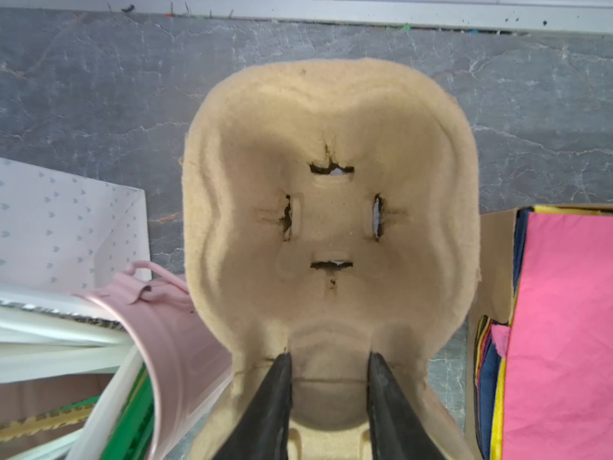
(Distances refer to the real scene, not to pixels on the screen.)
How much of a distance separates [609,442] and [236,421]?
0.646 ft

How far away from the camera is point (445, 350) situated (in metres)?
0.19

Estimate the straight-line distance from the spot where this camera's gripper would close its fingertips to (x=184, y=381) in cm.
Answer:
7.6

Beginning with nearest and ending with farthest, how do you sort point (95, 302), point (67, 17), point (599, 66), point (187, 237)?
point (187, 237)
point (95, 302)
point (599, 66)
point (67, 17)

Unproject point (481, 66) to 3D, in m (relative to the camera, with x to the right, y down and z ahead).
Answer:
(0.145, -0.126, 0.200)

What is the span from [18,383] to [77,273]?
3.49 inches

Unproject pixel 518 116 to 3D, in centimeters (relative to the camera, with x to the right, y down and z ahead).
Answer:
(16.9, -8.4, 19.1)

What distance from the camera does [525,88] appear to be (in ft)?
0.63

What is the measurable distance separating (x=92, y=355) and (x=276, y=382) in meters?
0.12

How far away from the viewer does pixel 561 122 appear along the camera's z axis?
184 mm

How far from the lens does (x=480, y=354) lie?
161mm

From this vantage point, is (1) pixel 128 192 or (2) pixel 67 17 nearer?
(1) pixel 128 192

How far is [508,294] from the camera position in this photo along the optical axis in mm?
140

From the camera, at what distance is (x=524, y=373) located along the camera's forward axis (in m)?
0.14

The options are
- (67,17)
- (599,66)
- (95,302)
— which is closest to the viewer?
(95,302)

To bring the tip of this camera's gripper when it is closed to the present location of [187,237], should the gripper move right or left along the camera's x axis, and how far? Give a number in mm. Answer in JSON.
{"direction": "left", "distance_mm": 49}

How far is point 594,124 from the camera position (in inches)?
7.08

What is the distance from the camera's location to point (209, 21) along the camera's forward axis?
10.02 inches

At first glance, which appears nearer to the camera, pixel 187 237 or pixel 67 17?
pixel 187 237

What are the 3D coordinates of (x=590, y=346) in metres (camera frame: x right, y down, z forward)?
(0.154, 0.059, 0.130)

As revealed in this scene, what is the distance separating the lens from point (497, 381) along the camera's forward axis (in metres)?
0.15

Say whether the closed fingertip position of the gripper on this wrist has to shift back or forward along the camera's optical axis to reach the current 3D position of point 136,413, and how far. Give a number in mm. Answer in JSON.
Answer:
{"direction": "forward", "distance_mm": 32}

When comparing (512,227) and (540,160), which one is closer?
(512,227)

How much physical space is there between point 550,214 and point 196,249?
0.583ft

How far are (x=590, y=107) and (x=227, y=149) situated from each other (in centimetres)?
27.1

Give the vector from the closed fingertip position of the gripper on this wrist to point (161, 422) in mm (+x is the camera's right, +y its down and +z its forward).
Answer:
(-69, 28, 21)

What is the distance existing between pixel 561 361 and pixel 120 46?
1.418 ft
